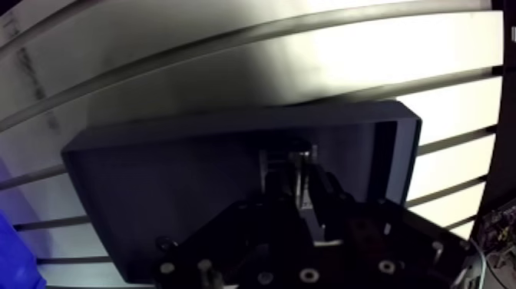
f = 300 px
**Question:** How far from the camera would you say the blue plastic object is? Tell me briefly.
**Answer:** Around 21.5 centimeters.

